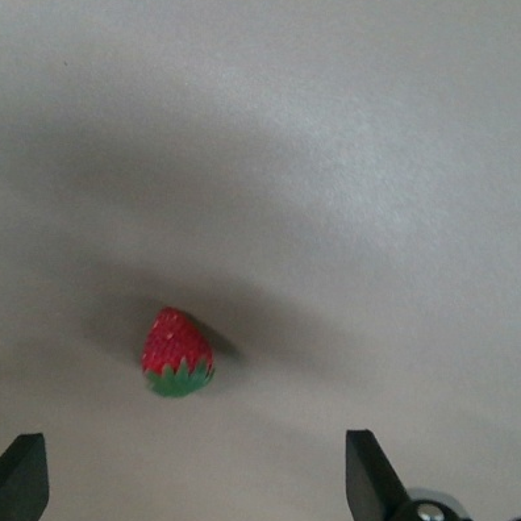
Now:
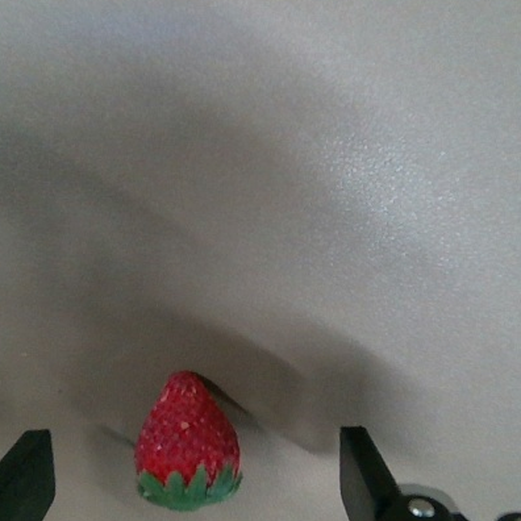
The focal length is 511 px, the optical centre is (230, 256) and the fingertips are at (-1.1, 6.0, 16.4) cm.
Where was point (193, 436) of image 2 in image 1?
[176, 341]
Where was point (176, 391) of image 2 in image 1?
[163, 318]
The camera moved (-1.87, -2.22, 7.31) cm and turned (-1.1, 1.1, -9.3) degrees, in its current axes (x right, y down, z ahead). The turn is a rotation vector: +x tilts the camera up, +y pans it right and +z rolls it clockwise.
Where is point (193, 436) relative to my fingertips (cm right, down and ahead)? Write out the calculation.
Same point in image 1: (176, 341)
Lens distortion: small
Corrected for the turn = (176, 341) rotated by (1.1, -1.1, 9.3) degrees = (154, 321)
Shift in y = 321 - 436 = -115 px
Pixels from centre = 321 - 256 = 65 px
Depth = (focal length · move down - pixels from centre · move ahead) / shift = (511 · (-2.22) - 65 · 7.31) / (-115) = (-1134.42 - 475.15) / (-115) = -1609.57 / (-115) = 14.0 cm
Right of the camera = (x - centre x) · depth / focal length = (193 - 230) · 14.0 / 511 = -1.0 cm
Down from the camera = (y - centre y) · depth / focal length = (436 - 256) · 14.0 / 511 = 4.9 cm
Offset = (right, down, depth) - fingertips = (-1.0, 4.9, 14.0) - (-1.1, 6.0, 16.4) = (0.1, -1.1, -2.4) cm
Would closing now pinch that exact spot? maybe
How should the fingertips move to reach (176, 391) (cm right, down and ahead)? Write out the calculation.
Same point in image 1: (163, 318)
Lens distortion: small
Corrected for the turn = (163, 318) rotated by (1.1, -1.1, 9.3) degrees = (145, 296)
Shift in y = 296 - 391 = -95 px
Pixels from centre = 296 - 256 = 40 px
Depth = (focal length · move down - pixels from centre · move ahead) / shift = (511 · (-2.22) - 40 · 7.31) / (-95) = (-1134.42 - 292.4) / (-95) = -1426.82 / (-95) = 15.0 cm
Right of the camera = (x - centre x) · depth / focal length = (176 - 230) · 15.0 / 511 = -1.6 cm
Down from the camera = (y - centre y) · depth / focal length = (391 - 256) · 15.0 / 511 = 4.0 cm
Offset = (right, down, depth) - fingertips = (-1.6, 4.0, 15.0) - (-1.1, 6.0, 16.4) = (-0.5, -2.0, -1.4) cm
Would closing now pinch that exact spot? no
